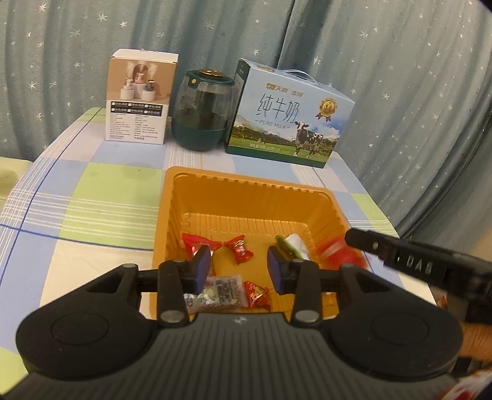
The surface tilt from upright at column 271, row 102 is 2°.
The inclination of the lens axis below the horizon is 40°.
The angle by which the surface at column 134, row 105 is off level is 88°.
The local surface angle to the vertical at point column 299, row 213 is 11°.
